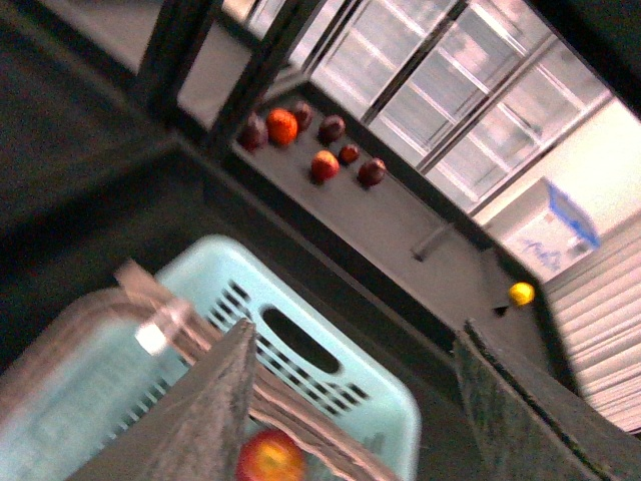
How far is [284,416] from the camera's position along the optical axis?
0.696 feet

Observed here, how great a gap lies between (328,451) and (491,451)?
0.15 meters

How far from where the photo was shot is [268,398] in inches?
8.26

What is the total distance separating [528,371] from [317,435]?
0.532ft

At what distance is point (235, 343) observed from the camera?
0.284ft

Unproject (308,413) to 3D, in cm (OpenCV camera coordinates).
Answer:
(-0.6, 9.2, 21.9)

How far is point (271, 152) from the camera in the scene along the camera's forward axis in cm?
105.0

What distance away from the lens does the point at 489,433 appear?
0.08 m

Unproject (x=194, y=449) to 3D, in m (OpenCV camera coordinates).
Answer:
(-0.020, 0.032, 0.062)

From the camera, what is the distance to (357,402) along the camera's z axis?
1.479 feet

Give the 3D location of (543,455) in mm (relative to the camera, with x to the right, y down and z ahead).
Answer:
(38, 36, 67)

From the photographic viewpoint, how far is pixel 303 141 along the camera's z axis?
1196mm

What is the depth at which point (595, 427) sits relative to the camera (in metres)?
0.06

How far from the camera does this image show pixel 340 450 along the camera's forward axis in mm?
213
